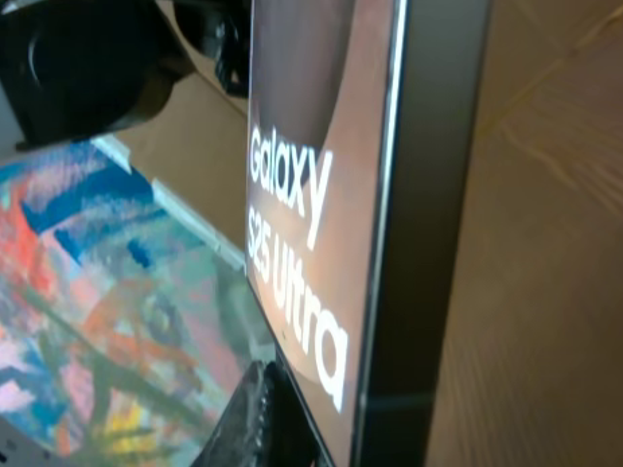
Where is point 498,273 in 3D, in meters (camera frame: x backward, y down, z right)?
(-0.413, 0.037, 0.171)

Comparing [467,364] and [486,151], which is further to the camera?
[486,151]

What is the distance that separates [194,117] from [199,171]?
0.095m

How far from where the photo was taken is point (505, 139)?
602mm

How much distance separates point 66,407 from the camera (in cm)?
106.9

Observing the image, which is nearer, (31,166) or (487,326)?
(487,326)

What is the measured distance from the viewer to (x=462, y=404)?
33.5 centimetres

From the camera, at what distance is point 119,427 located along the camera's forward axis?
1.073 meters

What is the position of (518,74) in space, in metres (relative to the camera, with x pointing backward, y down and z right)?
(-0.652, -0.231, 0.300)

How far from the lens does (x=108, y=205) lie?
83.3 centimetres

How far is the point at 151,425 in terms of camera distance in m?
1.056

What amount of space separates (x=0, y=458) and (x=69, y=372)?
2.857 ft

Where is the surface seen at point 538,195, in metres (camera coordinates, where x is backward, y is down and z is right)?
(-0.452, -0.038, 0.227)

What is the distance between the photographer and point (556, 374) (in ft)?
0.967

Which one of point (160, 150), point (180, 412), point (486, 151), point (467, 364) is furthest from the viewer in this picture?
point (180, 412)

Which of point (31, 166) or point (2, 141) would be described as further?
point (31, 166)

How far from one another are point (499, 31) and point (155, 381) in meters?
0.966

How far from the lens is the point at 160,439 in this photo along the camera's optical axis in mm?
1070

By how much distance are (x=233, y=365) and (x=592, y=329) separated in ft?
2.550

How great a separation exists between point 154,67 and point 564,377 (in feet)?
0.986

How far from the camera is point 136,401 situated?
3.383ft

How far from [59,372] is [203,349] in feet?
1.303

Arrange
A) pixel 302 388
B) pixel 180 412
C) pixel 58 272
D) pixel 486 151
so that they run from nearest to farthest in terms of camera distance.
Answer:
pixel 302 388, pixel 486 151, pixel 58 272, pixel 180 412
